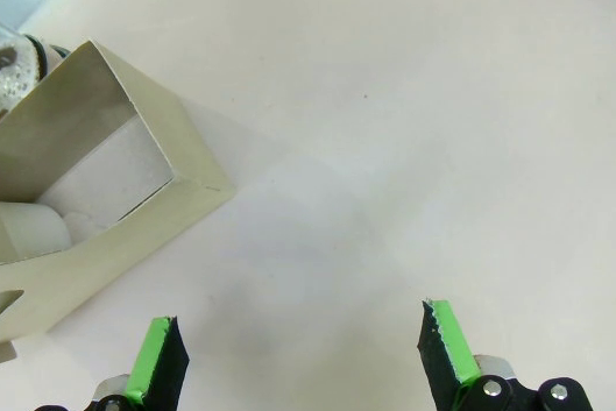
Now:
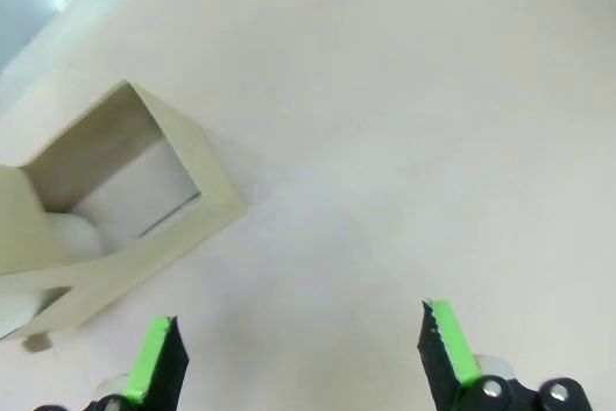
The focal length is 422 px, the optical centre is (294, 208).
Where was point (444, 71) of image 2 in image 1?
[460, 35]
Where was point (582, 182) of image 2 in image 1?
[615, 161]
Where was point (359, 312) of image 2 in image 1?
[367, 313]
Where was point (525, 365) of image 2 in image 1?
[554, 368]
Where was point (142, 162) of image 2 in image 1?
[116, 142]
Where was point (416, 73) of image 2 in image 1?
[429, 37]
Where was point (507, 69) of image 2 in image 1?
[530, 34]
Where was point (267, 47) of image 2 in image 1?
[257, 8]
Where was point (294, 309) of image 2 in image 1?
[291, 309]
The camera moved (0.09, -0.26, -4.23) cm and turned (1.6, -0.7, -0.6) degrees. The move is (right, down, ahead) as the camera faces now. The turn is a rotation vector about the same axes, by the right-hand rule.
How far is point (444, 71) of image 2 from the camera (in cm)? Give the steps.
Match in image 1: (460, 35)
Lens distortion: too large to triangulate
Estimated depth: about 27.9 cm
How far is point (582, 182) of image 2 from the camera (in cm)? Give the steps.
Match in image 1: (615, 161)
Lens distortion: too large to triangulate
Estimated depth: about 25.7 cm
